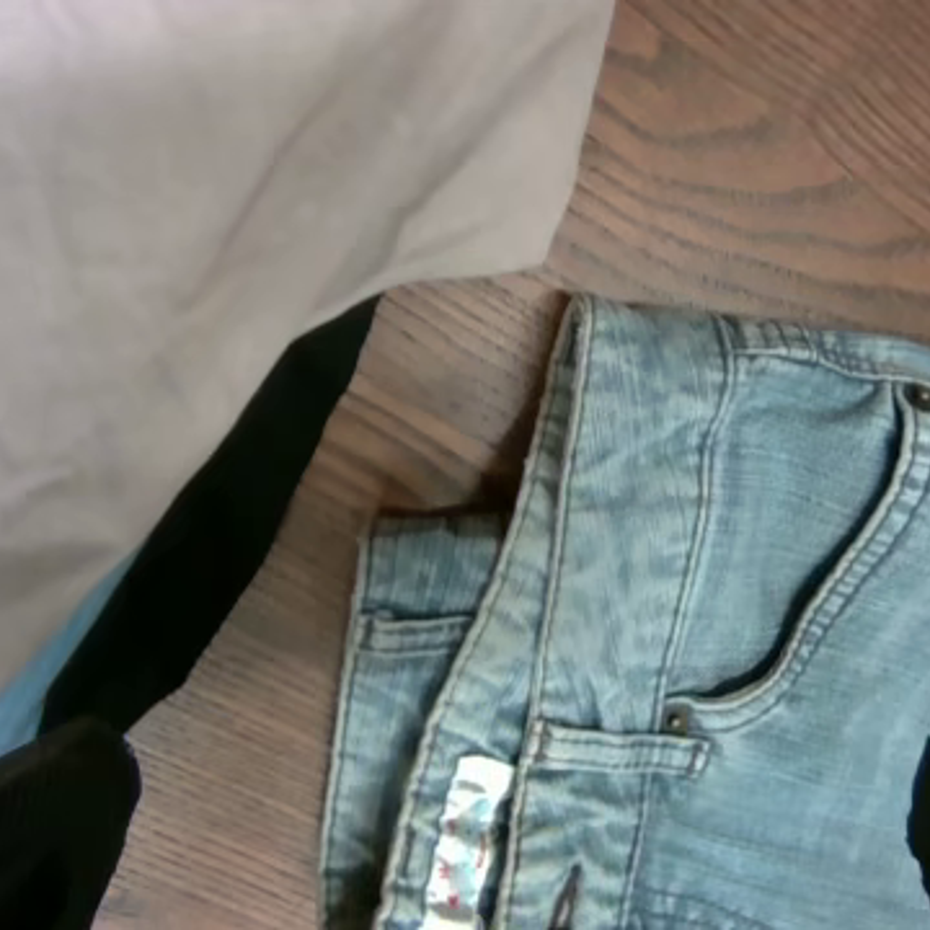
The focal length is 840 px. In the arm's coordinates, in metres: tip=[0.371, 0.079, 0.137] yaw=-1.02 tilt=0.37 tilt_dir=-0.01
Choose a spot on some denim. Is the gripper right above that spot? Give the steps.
Denim: pixel (846, 554)
Where the gripper would land: (418, 520)
Offset right in the image ≈ 0.116 m
Offset up in the image ≈ -0.009 m
Image right, in the arm's axes = (cos(yaw), sin(yaw)) = (cos(-1.02), sin(-1.02)) = (0.523, -0.852)
Image up, in the arm's axes = (-sin(yaw), cos(yaw)) = (0.852, 0.523)
Move = offset right × image right + offset up × image up = 0.116 × (0.523, -0.852) + (-0.009) × (0.852, 0.523) = (0.053, -0.104) m
Goal = tip + move = (0.371, 0.079) + (0.053, -0.104) = (0.424, -0.025) m
Distance to move = √(0.053² + (-0.104)²) = 0.117 m
Lined up (within 0.02 m)? 0.117 ≥ 0.02, so no
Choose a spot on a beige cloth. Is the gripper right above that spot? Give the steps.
Beige cloth: pixel (47, 197)
Where the gripper would land: (418, 520)
Offset right in the image ≈ -0.078 m
Offset up in the image ≈ 0.077 m
Image right, in the arm's axes = (cos(yaw), sin(yaw)) = (cos(-1.02), sin(-1.02)) = (0.523, -0.852)
Image up, in the arm's axes = (-sin(yaw), cos(yaw)) = (0.852, 0.523)
Move = offset right × image right + offset up × image up = -0.078 × (0.523, -0.852) + 0.077 × (0.852, 0.523) = (0.025, 0.107) m
Goal = tip + move = (0.371, 0.079) + (0.025, 0.107) = (0.396, 0.186) m
Distance to move = √(0.025² + 0.107²) = 0.110 m
Lined up (within 0.02 m)? 0.110 ≥ 0.02, so no
